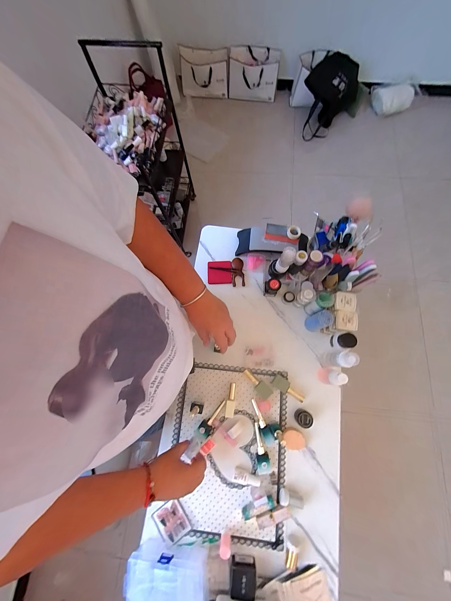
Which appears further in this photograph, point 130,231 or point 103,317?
point 130,231

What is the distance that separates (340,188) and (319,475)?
5.958 feet

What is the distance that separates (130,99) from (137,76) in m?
0.812

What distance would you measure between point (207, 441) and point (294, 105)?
235.0 cm

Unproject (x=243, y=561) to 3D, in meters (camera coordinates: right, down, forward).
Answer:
(0.039, 0.568, 0.480)

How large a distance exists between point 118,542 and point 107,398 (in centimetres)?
150.7

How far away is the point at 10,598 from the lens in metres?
1.173

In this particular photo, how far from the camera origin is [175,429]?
56.9cm

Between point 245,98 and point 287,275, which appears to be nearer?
point 287,275

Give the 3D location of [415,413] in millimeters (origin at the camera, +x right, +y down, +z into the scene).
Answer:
(1037, 619, 1207)

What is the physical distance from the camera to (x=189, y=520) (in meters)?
0.515

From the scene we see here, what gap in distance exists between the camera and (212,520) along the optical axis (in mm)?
515

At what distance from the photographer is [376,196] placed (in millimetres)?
1667

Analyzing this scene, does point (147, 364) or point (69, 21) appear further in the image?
point (69, 21)

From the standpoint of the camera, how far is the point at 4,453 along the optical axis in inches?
6.18

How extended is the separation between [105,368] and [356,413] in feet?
4.796

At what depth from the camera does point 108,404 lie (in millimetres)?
235

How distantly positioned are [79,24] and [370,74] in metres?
1.898

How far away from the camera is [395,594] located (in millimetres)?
1039

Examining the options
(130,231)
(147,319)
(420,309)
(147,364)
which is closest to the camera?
(147,319)

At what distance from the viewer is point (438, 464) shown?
3.778 feet

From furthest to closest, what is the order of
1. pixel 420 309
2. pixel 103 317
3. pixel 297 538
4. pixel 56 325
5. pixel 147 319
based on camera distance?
pixel 420 309
pixel 297 538
pixel 147 319
pixel 103 317
pixel 56 325

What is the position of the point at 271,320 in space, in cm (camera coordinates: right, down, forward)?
(13.3, 5.8, 63.8)
